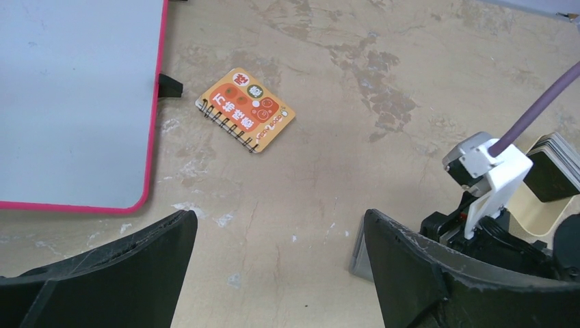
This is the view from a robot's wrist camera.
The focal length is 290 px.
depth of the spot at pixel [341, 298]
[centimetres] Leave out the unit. 35.6
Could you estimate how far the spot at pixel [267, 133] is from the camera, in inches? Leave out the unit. 14.9
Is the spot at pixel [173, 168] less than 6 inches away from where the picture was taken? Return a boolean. false
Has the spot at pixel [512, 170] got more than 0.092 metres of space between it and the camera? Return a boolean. true
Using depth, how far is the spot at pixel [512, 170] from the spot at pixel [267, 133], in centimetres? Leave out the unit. 25.9
